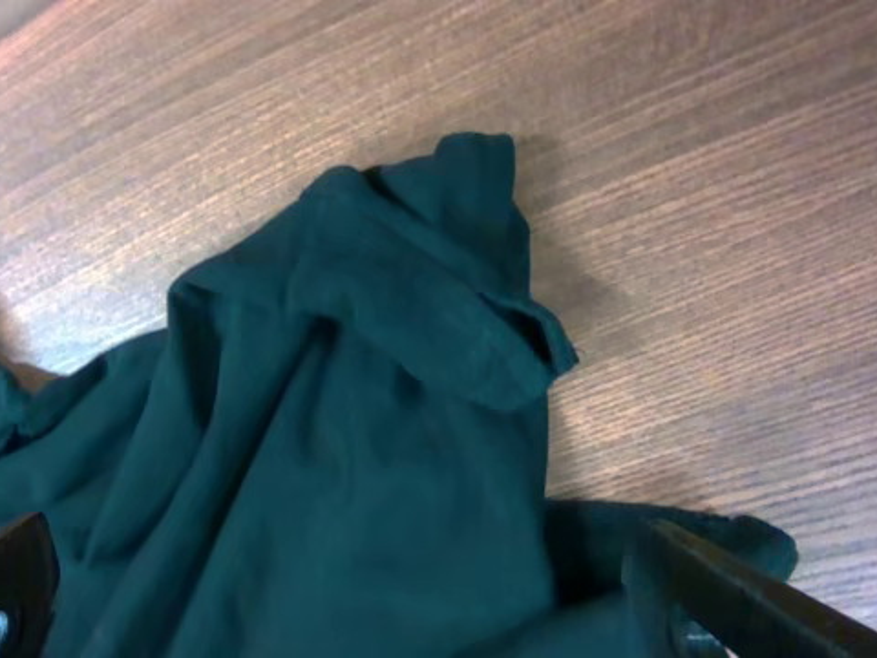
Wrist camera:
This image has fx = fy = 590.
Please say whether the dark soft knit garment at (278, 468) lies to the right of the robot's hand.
No.
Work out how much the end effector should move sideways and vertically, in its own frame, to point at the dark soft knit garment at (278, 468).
Move the gripper 3.2 centimetres to the left and 8.7 centimetres down.
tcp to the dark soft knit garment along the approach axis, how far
I'd say 13.1 centimetres.
